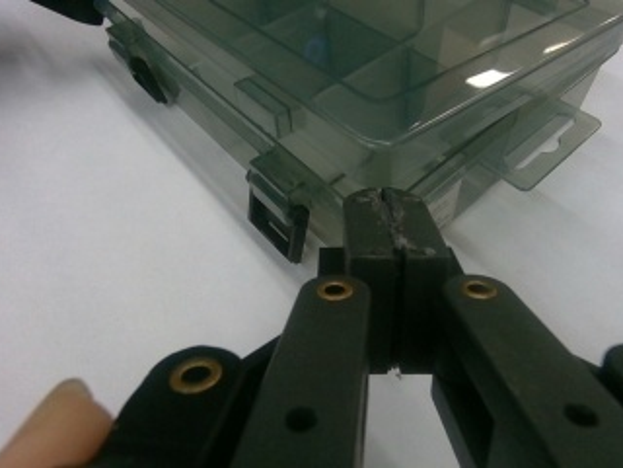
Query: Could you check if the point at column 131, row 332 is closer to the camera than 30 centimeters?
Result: Yes
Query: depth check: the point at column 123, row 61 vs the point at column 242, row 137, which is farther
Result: The point at column 123, row 61
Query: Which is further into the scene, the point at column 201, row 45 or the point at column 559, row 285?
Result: The point at column 201, row 45
